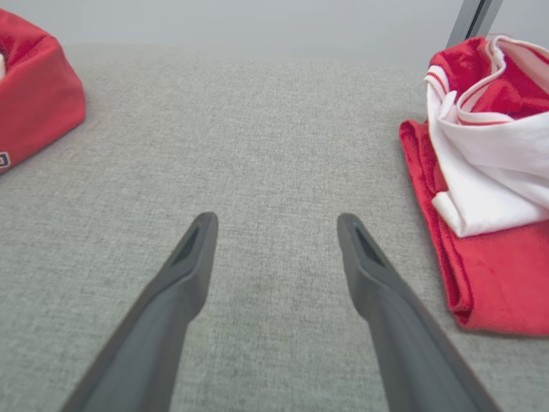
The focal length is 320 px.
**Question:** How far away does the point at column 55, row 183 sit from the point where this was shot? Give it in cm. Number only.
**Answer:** 17.9

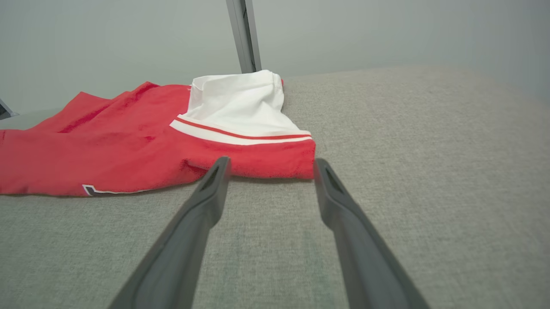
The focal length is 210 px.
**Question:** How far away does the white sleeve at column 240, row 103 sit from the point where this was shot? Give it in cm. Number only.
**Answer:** 22.2

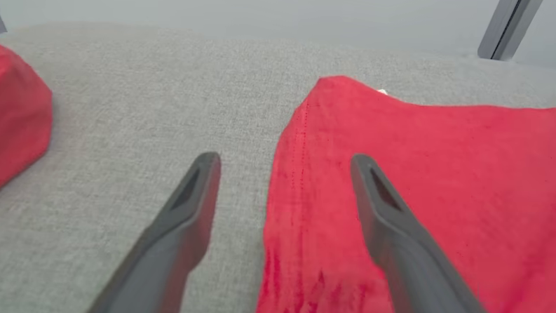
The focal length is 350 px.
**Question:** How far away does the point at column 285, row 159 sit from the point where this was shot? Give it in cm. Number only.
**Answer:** 18.7

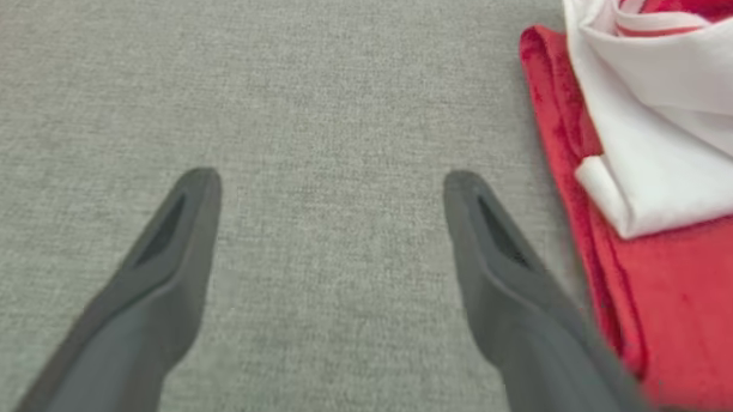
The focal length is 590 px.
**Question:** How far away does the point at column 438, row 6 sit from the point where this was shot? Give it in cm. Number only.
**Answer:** 24.6

